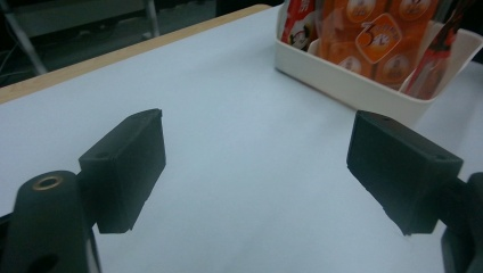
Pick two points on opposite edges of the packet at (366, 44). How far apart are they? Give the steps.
Real span: about 13.3 cm
Edge pixels: (320, 44), (419, 44)
Apparent span = 419 - 320 = 99 px
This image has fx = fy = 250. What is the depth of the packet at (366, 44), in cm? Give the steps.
Depth = focal length * real span / apparent span = 250 * 13.3 / 99 = 33.6 cm
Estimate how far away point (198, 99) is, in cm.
33.4
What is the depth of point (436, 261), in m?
0.199
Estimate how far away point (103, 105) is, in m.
0.314
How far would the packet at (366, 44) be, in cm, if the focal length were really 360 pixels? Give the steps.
Depth = focal length * real span / apparent span = 360 * 13.3 / 99 = 48.4 cm
